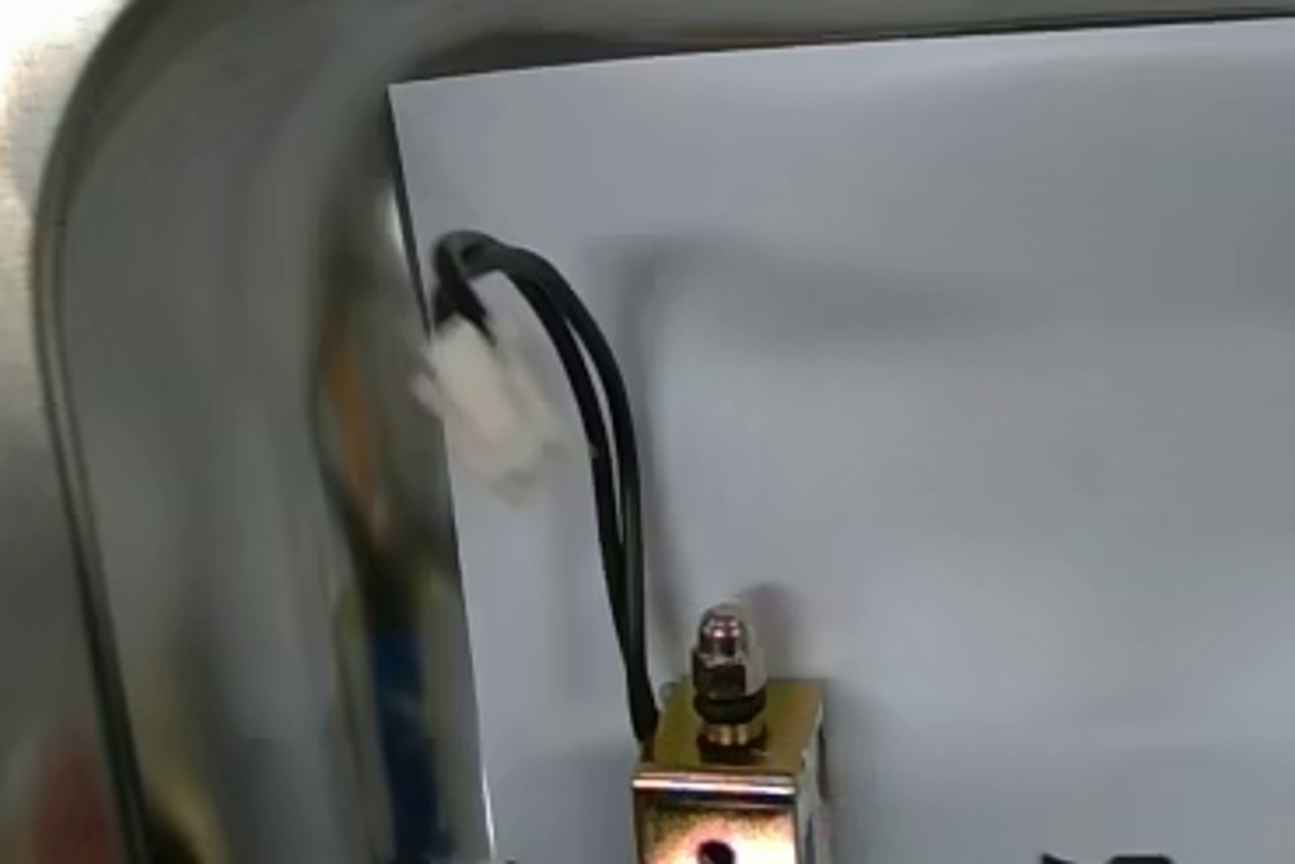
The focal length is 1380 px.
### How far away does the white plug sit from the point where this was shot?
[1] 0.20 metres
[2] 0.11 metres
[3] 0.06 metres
[2] 0.11 metres

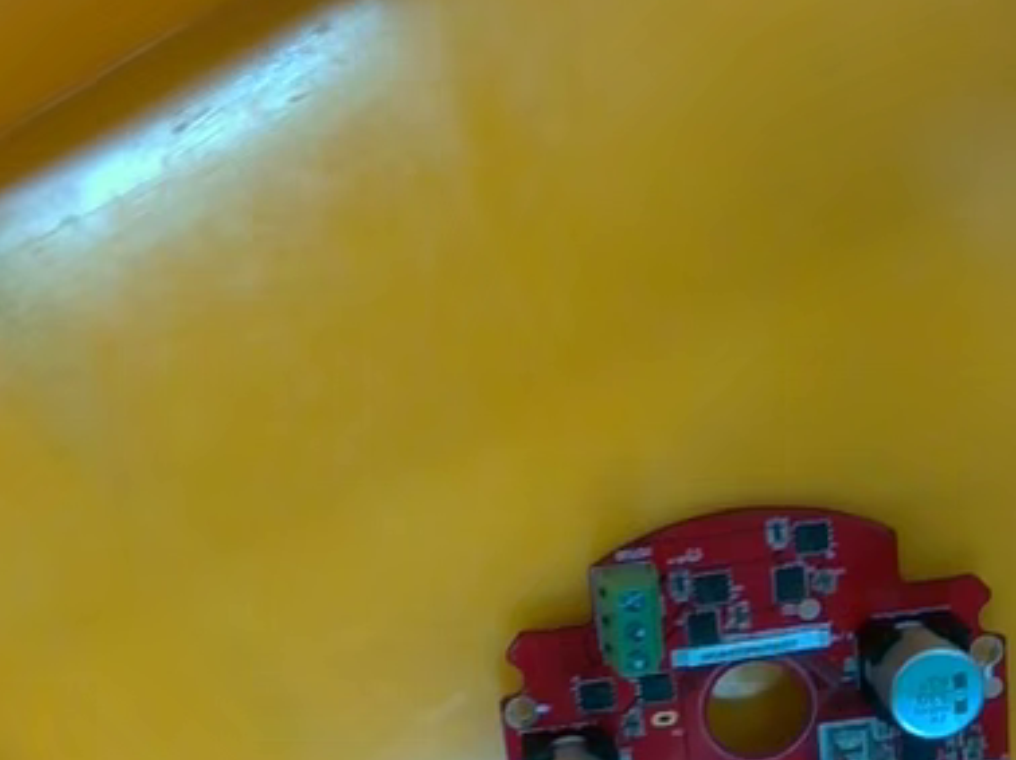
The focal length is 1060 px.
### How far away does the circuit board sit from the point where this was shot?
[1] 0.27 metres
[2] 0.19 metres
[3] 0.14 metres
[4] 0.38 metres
[2] 0.19 metres

